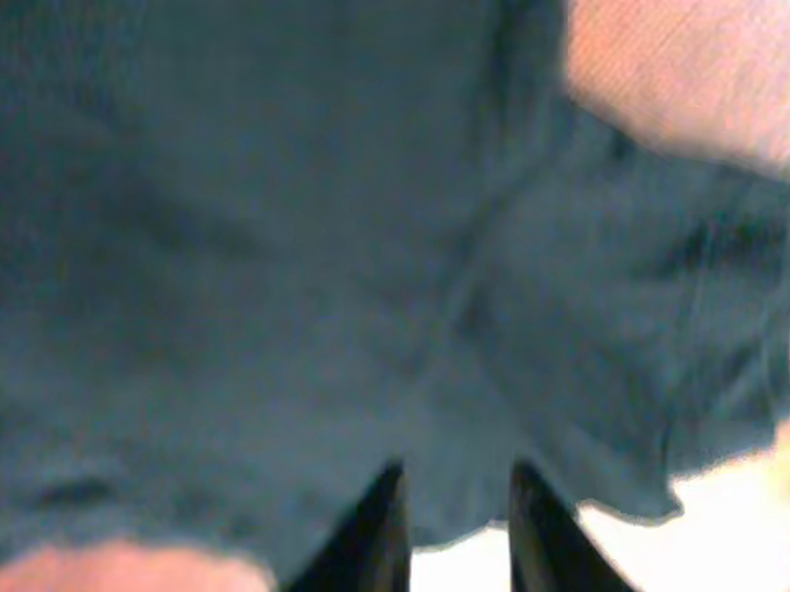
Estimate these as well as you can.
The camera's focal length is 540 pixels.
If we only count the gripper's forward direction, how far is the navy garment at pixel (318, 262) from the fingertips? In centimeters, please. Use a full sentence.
In the gripper's forward direction, the gap from the tips to the navy garment at pixel (318, 262) measures 9.1 cm.
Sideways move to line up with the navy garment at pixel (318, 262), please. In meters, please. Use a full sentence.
The off-center distance of the navy garment at pixel (318, 262) from the gripper centerline is 0.047 m left.
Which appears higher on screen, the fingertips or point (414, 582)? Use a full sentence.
In the photo, the fingertips appear higher than point (414, 582).
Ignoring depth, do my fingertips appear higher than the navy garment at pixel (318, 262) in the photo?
No.
